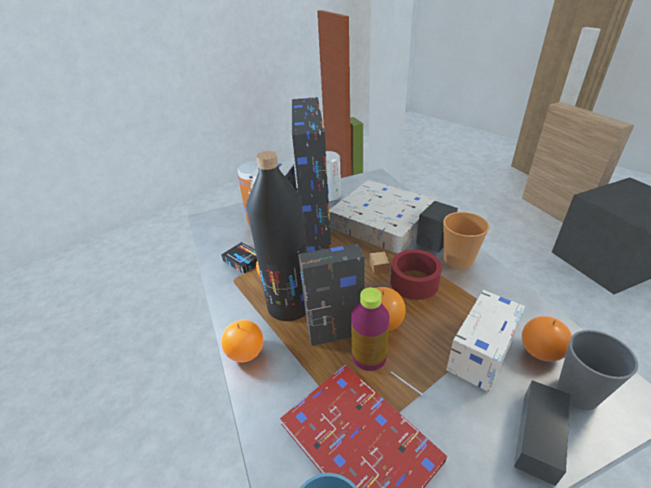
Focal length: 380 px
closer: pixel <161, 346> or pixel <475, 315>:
pixel <475, 315>
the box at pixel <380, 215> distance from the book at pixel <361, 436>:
498 millimeters
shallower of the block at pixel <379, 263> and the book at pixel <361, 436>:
the book
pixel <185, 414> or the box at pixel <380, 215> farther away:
pixel <185, 414>
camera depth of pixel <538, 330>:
592 millimeters
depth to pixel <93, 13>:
2144 millimeters
